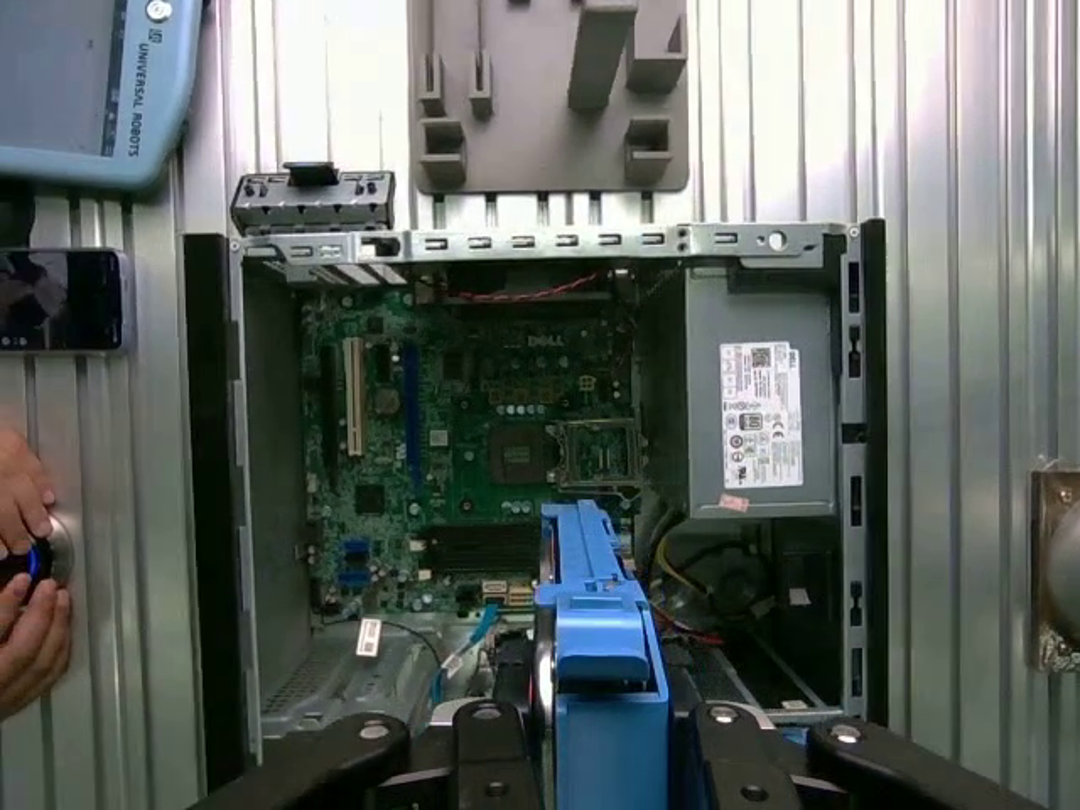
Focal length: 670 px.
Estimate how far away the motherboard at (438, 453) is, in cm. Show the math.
Actual size ≈ 24.6 cm
Edges: (306, 453), (640, 453)
Apparent size = 640 − 306 = 334 px
Distance = focal length × actual size / apparent size = 670 × 24.6 / 334 = 49.3 cm
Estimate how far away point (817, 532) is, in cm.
38.8
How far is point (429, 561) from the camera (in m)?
0.493
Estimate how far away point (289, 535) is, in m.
0.467
